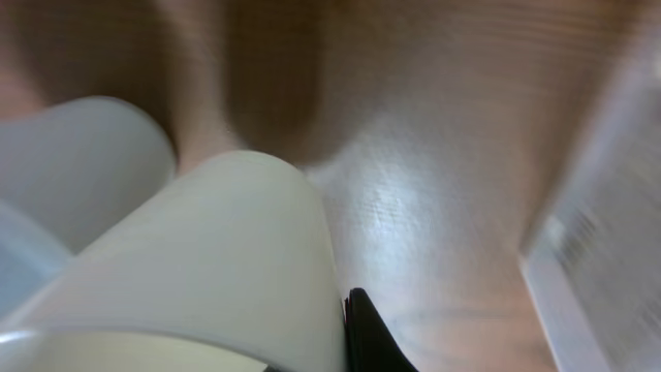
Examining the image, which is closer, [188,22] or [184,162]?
[188,22]

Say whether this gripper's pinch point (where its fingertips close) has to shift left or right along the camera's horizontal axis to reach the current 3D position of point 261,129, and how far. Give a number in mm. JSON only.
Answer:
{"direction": "left", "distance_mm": 32}

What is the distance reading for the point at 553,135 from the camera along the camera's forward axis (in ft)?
0.479

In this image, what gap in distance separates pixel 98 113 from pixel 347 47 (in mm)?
114

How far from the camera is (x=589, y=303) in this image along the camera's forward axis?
12.6cm

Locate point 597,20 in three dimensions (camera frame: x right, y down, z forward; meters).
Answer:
(0.096, -0.060, 0.120)

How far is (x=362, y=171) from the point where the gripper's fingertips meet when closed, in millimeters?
83

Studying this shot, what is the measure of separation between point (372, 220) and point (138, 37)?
0.137 metres

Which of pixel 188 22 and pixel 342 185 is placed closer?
pixel 188 22

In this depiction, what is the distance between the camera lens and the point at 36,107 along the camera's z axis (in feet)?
0.531

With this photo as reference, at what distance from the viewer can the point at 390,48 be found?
0.132 m

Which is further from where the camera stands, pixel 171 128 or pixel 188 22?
pixel 171 128

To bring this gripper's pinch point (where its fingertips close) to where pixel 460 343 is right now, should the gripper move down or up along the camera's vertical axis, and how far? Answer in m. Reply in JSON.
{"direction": "down", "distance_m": 0.078}

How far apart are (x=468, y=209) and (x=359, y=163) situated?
0.202 feet

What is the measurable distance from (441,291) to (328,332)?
158 mm

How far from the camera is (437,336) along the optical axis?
0.236m

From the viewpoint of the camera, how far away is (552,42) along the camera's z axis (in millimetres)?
126

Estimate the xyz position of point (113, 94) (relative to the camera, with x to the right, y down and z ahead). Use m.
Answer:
(-0.102, -0.043, 0.154)

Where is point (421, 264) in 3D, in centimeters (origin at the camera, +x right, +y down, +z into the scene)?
(5.2, 4.5, 19.7)

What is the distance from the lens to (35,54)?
0.480 feet

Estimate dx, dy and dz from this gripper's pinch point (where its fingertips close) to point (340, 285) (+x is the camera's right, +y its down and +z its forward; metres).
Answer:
(0.006, 0.029, 0.120)

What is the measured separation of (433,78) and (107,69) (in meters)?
0.142

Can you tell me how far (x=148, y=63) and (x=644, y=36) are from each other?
0.194 metres

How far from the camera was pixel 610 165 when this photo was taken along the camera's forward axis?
127 millimetres

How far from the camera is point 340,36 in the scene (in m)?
0.131
